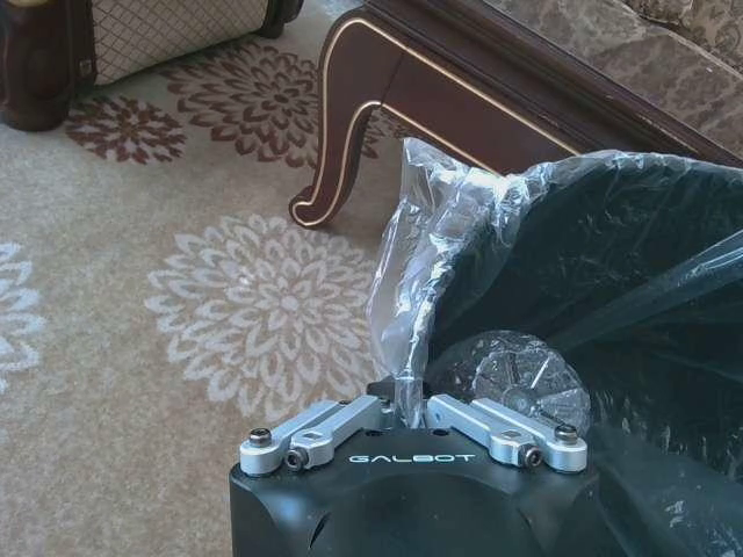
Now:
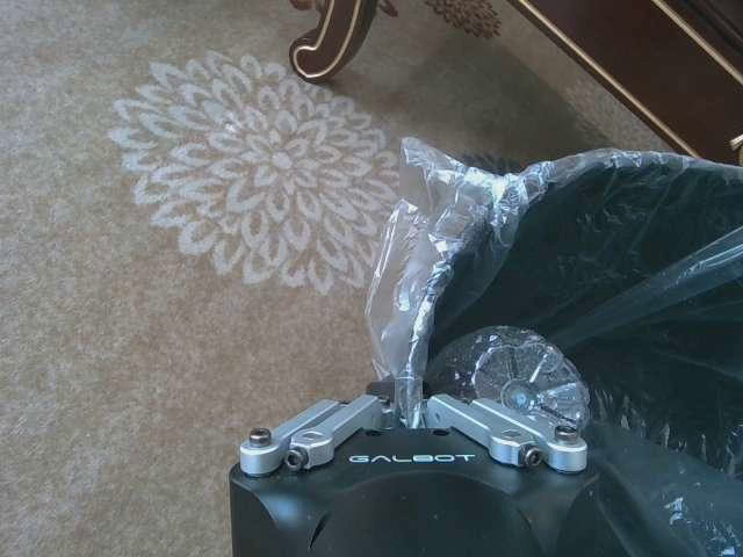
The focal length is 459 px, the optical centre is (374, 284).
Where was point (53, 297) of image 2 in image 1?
[105, 458]
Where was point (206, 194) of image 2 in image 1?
[228, 344]
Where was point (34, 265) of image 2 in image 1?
[88, 430]
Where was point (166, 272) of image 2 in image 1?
[198, 421]
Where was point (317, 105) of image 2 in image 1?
[316, 248]
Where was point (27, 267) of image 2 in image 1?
[82, 433]
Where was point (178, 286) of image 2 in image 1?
[209, 432]
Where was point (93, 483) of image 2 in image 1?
out of view
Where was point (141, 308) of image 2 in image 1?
[179, 457]
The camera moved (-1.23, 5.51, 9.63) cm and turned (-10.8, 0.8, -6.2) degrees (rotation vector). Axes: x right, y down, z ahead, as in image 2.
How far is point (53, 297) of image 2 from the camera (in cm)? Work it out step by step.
In image 1: (105, 458)
Lens distortion: small
With the camera's turn undone = (105, 458) rotated by (10.8, -0.8, 6.2) degrees = (97, 337)
Parallax in x = 97 - 53 = 44 px
Pixels from centre = 97 - 374 = -277 px
Depth = (focal length * move right - pixels from centre * move ahead) / parallax = (459 * (-1.23) - (-277) * 9.63) / 44 = (-564.57 - (-2667.51)) / 44 = 2102.94 / 44 = 47.8 cm
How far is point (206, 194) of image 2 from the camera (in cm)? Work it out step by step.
In image 1: (228, 344)
Lens distortion: small
With the camera's turn undone = (228, 344) rotated by (10.8, -0.8, 6.2) degrees = (220, 241)
Parallax in y = 241 - 194 = 47 px
Pixels from centre = 241 - 284 = -43 px
Depth = (focal length * move down - pixels from centre * move ahead) / parallax = (459 * 5.51 - (-43) * 9.63) / 47 = (2529.09 - (-414.09)) / 47 = 2943.18 / 47 = 62.6 cm
